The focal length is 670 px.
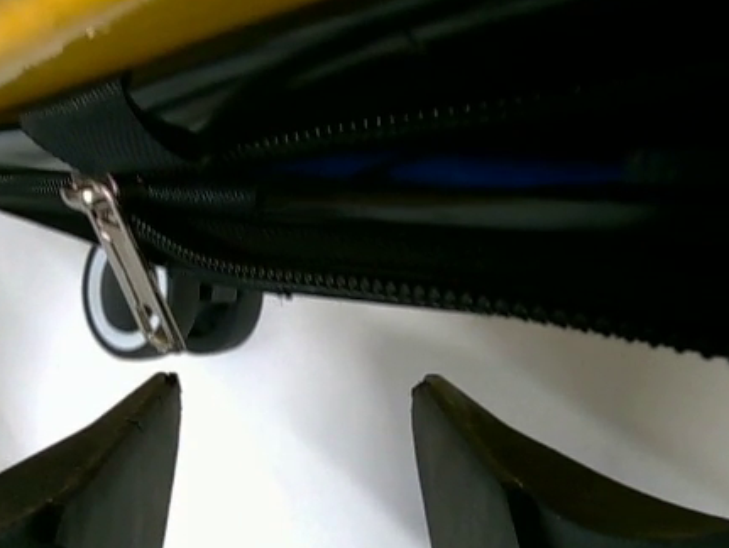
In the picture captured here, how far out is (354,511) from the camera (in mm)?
227

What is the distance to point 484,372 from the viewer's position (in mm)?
195

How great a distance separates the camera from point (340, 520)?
23.1cm

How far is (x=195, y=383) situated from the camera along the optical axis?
0.290 meters

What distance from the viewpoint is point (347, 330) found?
23.1cm

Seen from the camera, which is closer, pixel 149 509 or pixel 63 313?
pixel 149 509

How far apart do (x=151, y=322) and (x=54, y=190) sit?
0.101ft

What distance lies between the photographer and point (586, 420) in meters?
0.176

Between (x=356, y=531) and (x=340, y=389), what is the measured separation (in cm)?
4.9

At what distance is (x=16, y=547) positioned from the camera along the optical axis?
0.061 metres

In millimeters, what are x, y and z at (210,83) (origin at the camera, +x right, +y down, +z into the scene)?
(-17, -20, 71)

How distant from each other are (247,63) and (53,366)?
0.380 m

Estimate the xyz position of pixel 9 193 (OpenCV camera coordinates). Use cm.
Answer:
(-7.3, -1.7, 13.2)

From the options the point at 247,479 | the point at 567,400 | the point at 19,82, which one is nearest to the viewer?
the point at 19,82

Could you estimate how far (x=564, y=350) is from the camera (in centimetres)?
18.0

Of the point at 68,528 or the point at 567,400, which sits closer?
the point at 68,528

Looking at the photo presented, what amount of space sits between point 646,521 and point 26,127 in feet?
0.315

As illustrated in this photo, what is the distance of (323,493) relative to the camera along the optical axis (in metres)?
0.237

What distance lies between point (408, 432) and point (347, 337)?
0.039 m

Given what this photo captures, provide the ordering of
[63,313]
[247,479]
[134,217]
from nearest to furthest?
1. [134,217]
2. [247,479]
3. [63,313]

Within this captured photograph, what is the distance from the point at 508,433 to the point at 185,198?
0.063 m

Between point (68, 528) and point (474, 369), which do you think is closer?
point (68, 528)

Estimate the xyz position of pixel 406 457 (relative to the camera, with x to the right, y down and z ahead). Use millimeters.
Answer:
(13, 59, 213)
